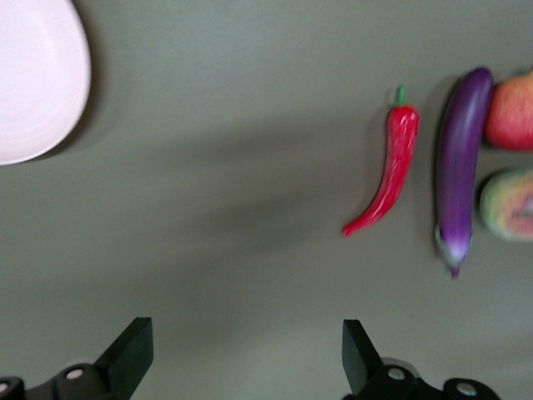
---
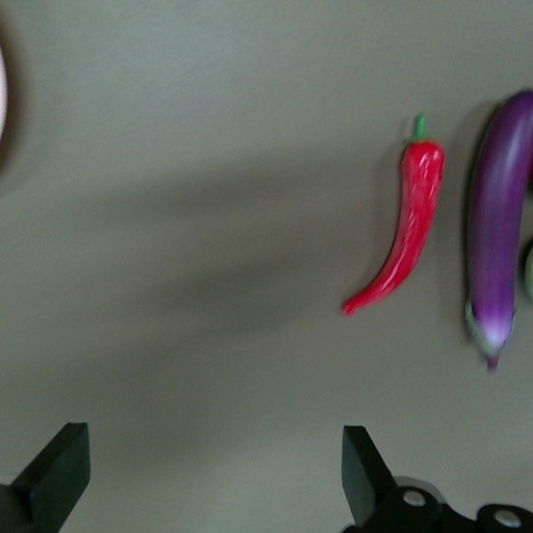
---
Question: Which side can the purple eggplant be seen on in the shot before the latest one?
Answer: Right.

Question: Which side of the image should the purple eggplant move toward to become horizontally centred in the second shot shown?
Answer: Left.

